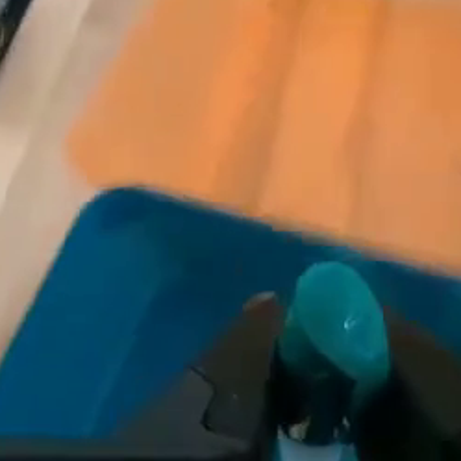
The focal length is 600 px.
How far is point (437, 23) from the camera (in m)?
0.320
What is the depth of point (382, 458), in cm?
7.9
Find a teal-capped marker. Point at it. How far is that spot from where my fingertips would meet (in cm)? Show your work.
Where the fingertips would meet: at (303, 314), depth ≈ 10.9 cm
Teal-capped marker: at (330, 348), depth ≈ 7.3 cm
Forward = object depth − fingertip depth = 7.3 − 10.9 = -3.6 cm
Right of the fingertips ≈ 0.0 cm
Down from the fingertips ≈ -0.2 cm
Straight-line distance = √(forward² + right² + down²) = √((-3.6)² + 0.0² + (-0.2)²) = 3.6 cm
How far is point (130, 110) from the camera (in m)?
0.280
